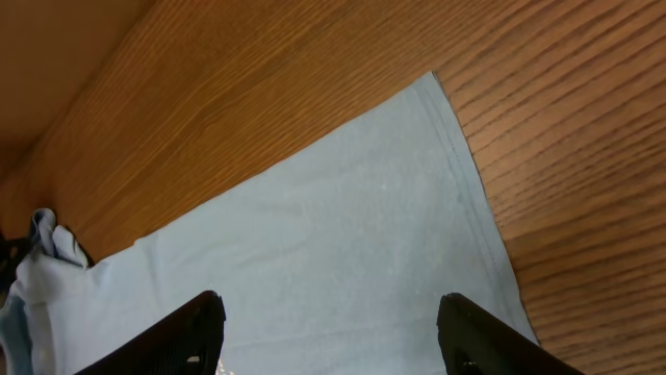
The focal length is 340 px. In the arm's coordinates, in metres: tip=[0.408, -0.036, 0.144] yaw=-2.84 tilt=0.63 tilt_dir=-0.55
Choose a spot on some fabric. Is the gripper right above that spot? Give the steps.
Fabric: at (331, 248)
Where the gripper would land: (426, 244)
Offset right in the image ≈ -0.073 m
Offset up in the image ≈ -0.009 m
Image right, in the arm's axes = (cos(yaw), sin(yaw)) = (cos(-2.84), sin(-2.84)) = (-0.955, -0.297)
Image up, in the arm's axes = (-sin(yaw), cos(yaw)) = (0.297, -0.955)
Move = offset right × image right + offset up × image up = -0.073 × (-0.955, -0.297) + (-0.009) × (0.297, -0.955) = (0.067, 0.030) m
Goal = tip + move = (0.408, -0.036) + (0.067, 0.030) = (0.475, -0.006) m
Distance to move = √(0.067² + 0.030²) = 0.073 m
Lined up (within 0.02 m)? 0.073 ≥ 0.02, so no
